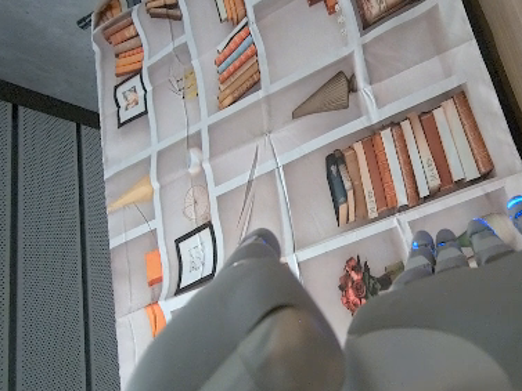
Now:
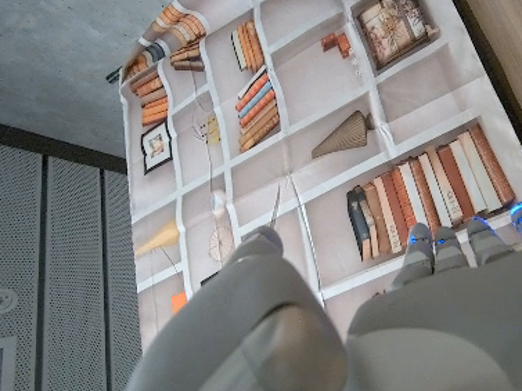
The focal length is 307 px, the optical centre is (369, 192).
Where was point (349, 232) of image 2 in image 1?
[326, 196]
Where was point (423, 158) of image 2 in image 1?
[405, 124]
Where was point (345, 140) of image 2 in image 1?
[327, 101]
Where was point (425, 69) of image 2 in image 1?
[413, 31]
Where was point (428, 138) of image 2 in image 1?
[411, 104]
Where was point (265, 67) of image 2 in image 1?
[246, 19]
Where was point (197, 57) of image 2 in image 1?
[174, 5]
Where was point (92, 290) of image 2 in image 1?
[67, 244]
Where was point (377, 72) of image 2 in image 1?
[363, 31]
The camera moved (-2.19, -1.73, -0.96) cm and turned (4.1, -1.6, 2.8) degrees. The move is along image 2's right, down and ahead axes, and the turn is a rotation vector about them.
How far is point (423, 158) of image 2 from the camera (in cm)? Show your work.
In image 1: (405, 124)
Lens distortion: small, but non-square pixels can throw off triangulation
Estimated depth ≈ 51.5 cm
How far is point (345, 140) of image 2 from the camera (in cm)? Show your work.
In image 1: (327, 101)
Lens distortion: small, but non-square pixels can throw off triangulation
Estimated depth ≈ 57.5 cm
